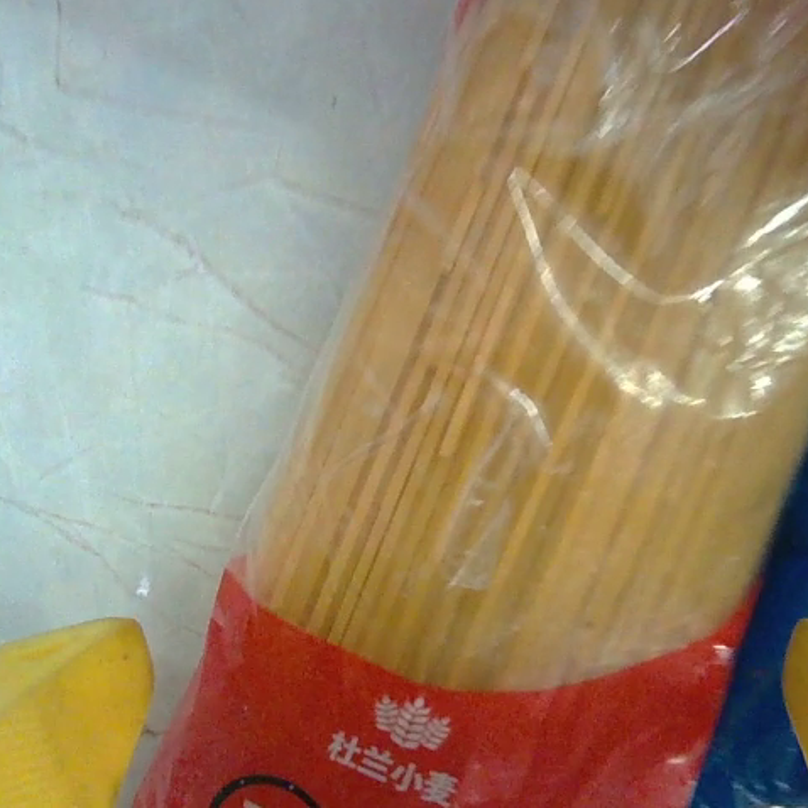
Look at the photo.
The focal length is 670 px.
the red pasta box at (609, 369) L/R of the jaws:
Right
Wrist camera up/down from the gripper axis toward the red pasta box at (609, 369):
Up
